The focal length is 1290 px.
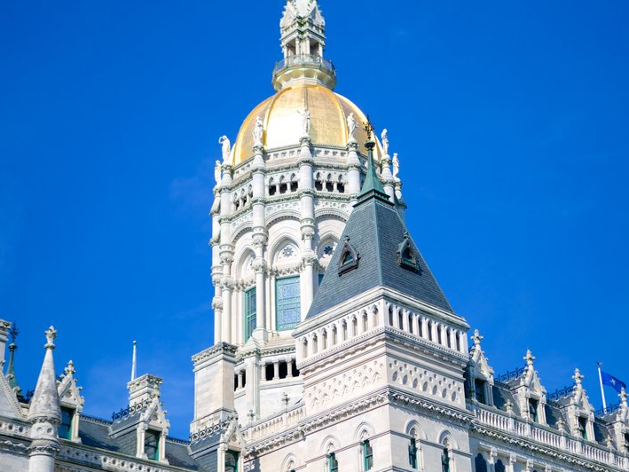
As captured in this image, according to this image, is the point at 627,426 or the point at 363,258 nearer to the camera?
the point at 363,258

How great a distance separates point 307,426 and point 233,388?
13.1 m

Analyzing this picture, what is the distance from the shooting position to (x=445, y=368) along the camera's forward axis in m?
56.0

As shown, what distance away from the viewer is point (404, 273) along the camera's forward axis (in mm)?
57114

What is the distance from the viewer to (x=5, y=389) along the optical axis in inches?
1843

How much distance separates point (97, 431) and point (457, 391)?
15483mm

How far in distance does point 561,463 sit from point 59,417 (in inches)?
1018

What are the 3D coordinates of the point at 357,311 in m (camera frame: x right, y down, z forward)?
(1.81, 3.23, 55.07)

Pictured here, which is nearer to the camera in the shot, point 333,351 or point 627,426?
point 333,351

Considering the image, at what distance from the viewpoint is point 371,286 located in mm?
55483

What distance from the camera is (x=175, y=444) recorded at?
58733 mm

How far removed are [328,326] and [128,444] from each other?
9.95 m

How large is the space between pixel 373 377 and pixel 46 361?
1344 centimetres

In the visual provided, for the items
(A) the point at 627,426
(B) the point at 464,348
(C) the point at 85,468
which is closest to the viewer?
(C) the point at 85,468

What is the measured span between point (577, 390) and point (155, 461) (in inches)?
980

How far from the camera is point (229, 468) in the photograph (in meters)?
56.6

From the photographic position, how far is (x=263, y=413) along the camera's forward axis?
73.4m

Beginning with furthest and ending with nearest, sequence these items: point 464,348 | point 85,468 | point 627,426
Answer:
point 627,426 > point 464,348 > point 85,468

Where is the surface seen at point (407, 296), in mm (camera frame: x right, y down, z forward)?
(4006, 2616, 55551)

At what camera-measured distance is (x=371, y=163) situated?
5997 cm

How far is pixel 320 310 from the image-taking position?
191 ft

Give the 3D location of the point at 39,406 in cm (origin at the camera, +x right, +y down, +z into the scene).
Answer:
(-986, 613, 4685)

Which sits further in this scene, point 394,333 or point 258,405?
point 258,405
